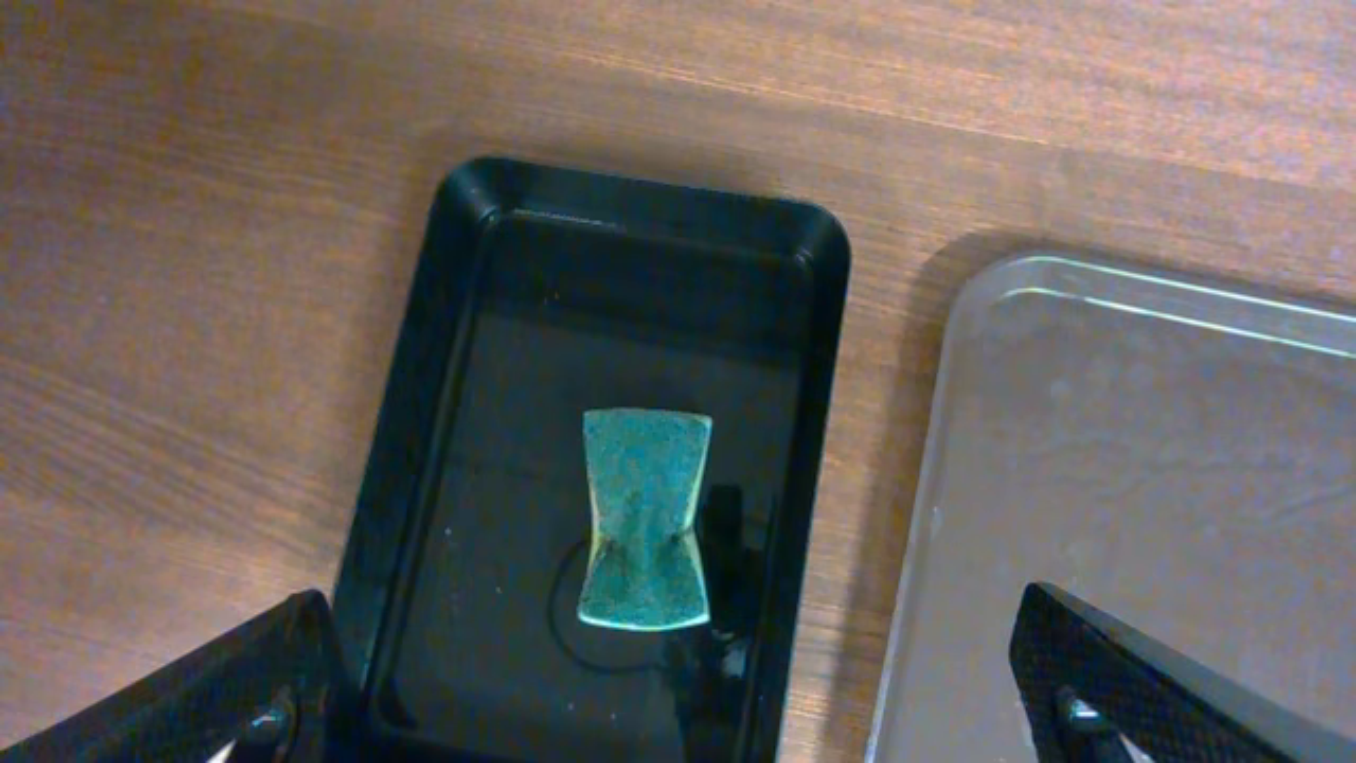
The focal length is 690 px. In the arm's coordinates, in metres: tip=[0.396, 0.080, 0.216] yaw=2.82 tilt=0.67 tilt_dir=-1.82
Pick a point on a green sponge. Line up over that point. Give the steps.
Green sponge: at (643, 594)
Going straight down, the gripper lands at: (703, 560)
Gap right in the picture ~ -0.025 m
Gap up in the picture ~ -0.015 m
Picture right, in the arm's axes = (cos(yaw), sin(yaw)) = (cos(2.82), sin(2.82)) = (-0.949, 0.316)
Picture up, in the arm's axes = (-sin(yaw), cos(yaw)) = (-0.316, -0.949)
Move = gap right * picture right + gap up * picture up = -0.025 * (-0.949, 0.316) + (-0.015) * (-0.316, -0.949) = (0.028, 0.006) m
Target = tip + move = (0.396, 0.080) + (0.028, 0.006) = (0.424, 0.086) m
Length of the move = sqrt(0.028**2 + 0.006**2) = 0.029 m
Lined up before the move (within 0.02 m)? 0.029 >= 0.02, so no
